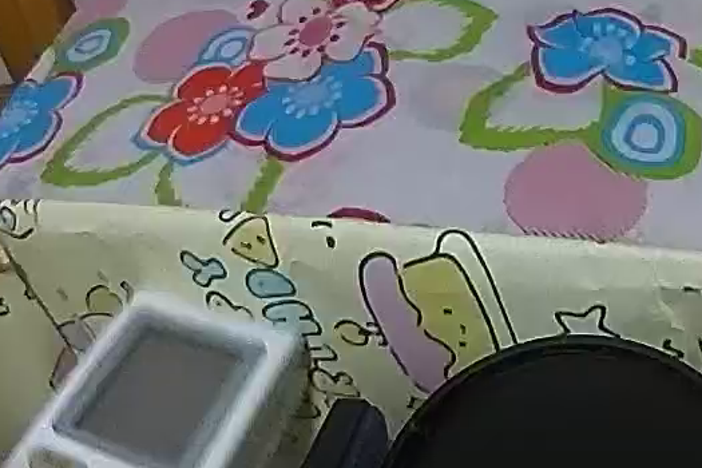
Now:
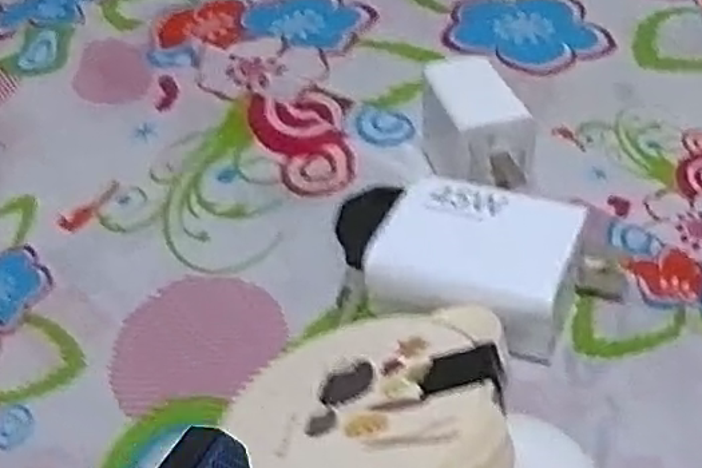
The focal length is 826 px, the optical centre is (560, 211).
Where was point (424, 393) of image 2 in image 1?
out of view
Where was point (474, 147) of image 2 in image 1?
out of view
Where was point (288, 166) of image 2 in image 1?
out of view
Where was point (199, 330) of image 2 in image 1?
out of view
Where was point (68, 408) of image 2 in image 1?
out of view
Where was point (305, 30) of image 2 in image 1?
out of view
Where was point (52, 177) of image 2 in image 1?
out of view
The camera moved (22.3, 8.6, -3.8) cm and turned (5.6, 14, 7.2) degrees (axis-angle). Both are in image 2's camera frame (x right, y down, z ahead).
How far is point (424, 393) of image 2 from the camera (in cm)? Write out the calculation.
Match in image 1: out of view, so can't triangulate
Depth by eye ≈ 18.8 cm
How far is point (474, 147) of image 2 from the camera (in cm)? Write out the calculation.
Match in image 1: out of view, so can't triangulate
Depth by eye ≈ 26.0 cm
